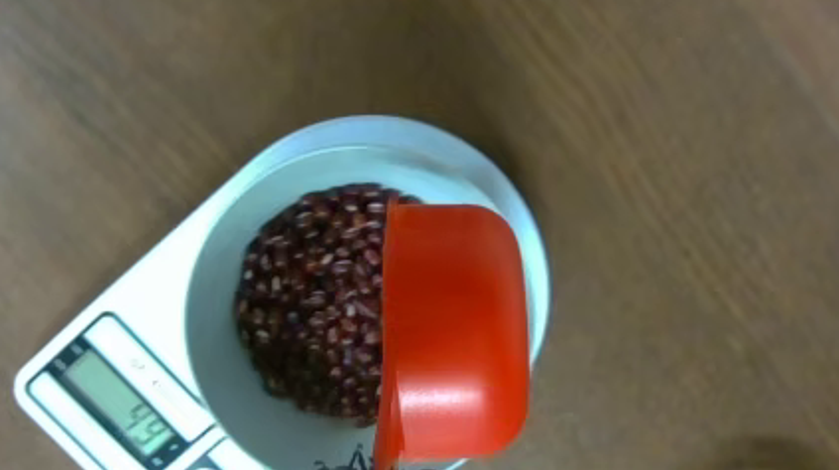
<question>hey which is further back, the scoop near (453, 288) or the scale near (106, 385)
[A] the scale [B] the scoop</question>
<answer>A</answer>
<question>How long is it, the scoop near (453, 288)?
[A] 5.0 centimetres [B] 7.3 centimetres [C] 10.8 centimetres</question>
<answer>A</answer>
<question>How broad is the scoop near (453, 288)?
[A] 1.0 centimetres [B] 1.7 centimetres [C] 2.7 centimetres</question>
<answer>C</answer>
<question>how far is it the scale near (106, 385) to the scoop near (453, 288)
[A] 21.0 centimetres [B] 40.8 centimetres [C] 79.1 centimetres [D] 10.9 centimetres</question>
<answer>A</answer>
